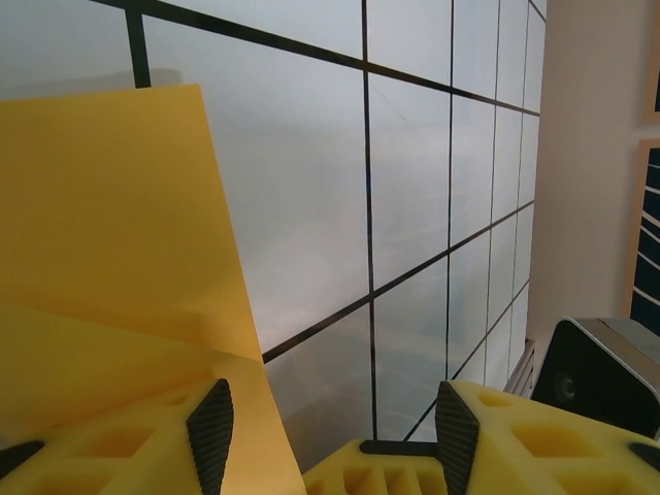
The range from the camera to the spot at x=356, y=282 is 17.8 cm.
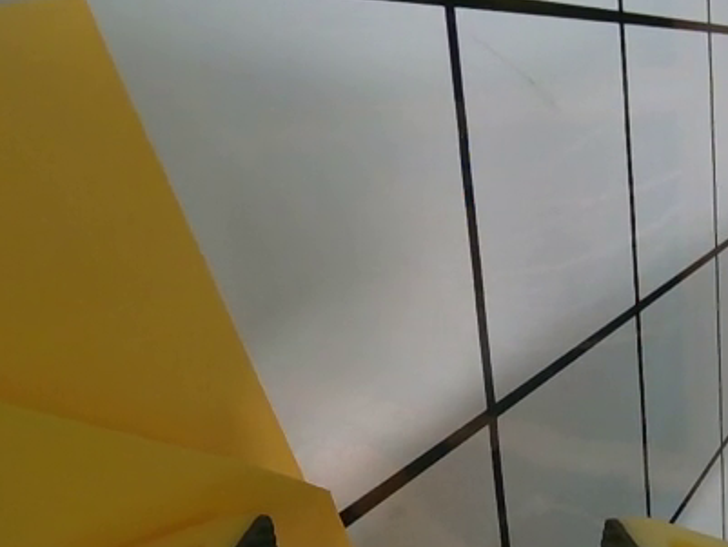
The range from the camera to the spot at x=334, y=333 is 13.7 cm.
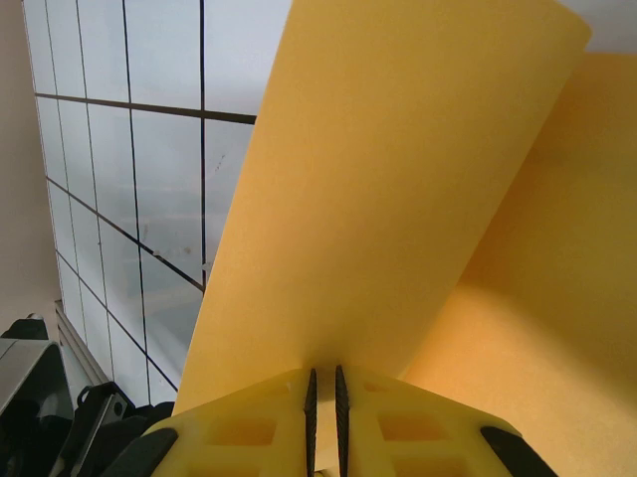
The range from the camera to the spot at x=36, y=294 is 57.1 cm.
